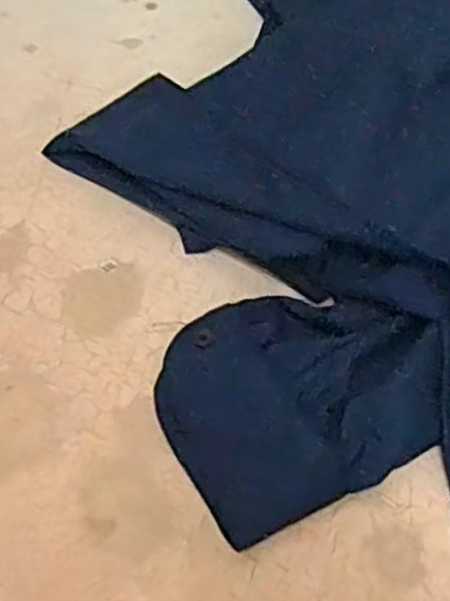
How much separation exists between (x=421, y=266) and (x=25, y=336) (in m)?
0.206

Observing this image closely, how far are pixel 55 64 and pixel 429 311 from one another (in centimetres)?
30.8

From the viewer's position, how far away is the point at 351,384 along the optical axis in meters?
0.361

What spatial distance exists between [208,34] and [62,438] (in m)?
0.321

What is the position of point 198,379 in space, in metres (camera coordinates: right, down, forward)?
(-0.013, 0.038, 0.372)

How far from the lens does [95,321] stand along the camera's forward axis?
0.398m

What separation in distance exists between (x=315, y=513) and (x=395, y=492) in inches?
1.51

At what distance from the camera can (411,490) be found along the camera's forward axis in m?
0.348

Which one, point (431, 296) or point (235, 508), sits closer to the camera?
point (235, 508)

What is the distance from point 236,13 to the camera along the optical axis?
55.1cm

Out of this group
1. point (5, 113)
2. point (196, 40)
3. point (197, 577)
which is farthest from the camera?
point (196, 40)

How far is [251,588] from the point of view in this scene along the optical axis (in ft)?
1.060

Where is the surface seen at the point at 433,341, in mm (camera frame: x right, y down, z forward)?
(100, 19, 368)

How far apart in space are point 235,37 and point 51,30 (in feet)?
0.434

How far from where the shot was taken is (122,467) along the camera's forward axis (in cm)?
35.1

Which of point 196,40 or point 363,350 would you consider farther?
point 196,40

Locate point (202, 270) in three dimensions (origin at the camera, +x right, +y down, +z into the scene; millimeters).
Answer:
(-13, -17, 418)

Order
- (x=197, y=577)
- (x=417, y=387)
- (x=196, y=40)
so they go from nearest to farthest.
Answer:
1. (x=197, y=577)
2. (x=417, y=387)
3. (x=196, y=40)

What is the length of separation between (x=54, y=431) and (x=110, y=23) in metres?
0.317

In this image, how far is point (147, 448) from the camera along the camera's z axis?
0.356 m

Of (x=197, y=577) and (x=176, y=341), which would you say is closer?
(x=197, y=577)

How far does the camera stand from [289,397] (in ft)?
1.191

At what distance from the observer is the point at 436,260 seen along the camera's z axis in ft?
1.251
